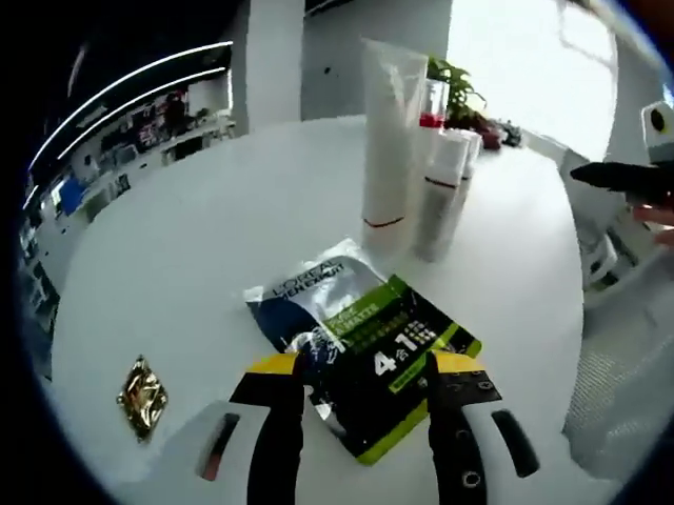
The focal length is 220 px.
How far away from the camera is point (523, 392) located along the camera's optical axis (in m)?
0.108

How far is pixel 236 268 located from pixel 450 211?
20.5 centimetres

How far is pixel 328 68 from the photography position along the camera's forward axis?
213.7 centimetres

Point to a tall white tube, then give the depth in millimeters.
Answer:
[389, 136], 140 millimeters

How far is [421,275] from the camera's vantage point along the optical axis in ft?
0.647

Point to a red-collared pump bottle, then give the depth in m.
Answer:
[433, 105], 0.162 m

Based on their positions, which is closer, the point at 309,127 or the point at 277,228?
the point at 277,228

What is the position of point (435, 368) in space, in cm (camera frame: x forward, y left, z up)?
(8.6, -3.4, -4.9)

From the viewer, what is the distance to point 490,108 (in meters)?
1.448

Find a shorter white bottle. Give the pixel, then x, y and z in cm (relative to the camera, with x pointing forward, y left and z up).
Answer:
(442,195), at (15.9, -6.5, 4.9)

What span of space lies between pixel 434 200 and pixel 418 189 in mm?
17

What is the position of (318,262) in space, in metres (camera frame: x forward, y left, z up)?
(0.205, 0.038, -0.003)

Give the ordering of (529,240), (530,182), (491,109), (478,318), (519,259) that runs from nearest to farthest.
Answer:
(478,318) → (519,259) → (529,240) → (530,182) → (491,109)

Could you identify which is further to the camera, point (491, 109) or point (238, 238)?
point (491, 109)

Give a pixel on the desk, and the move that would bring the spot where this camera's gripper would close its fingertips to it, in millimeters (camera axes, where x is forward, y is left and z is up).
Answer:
(212, 251), offset (91, 166, 59)

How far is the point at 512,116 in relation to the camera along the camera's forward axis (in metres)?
1.345

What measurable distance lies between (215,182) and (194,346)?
14.66 inches

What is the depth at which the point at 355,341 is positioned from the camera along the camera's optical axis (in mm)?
145

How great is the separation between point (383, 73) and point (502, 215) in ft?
0.936

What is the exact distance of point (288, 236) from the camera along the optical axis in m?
0.237

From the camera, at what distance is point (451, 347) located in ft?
0.459
